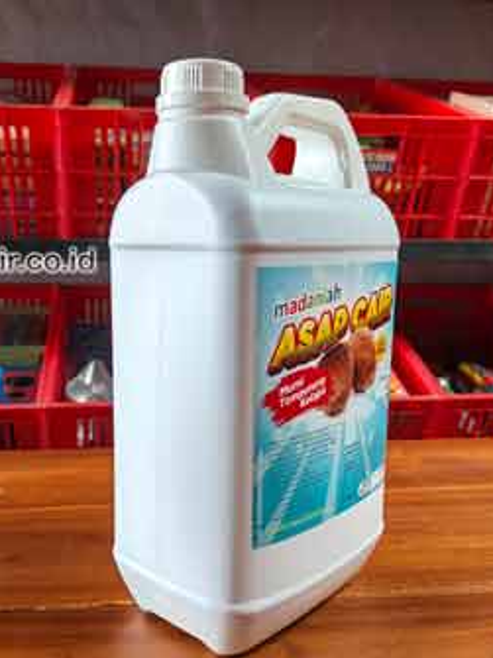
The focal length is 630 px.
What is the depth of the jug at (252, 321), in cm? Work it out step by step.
Opposite edges: (237, 66), (237, 654)
Physical size ≈ 35.3 cm
Size in the image = 654 - 66 = 588 px
Distance = focal length · physical size / size in the image = 630 · 35.3 / 588 = 37.8 cm
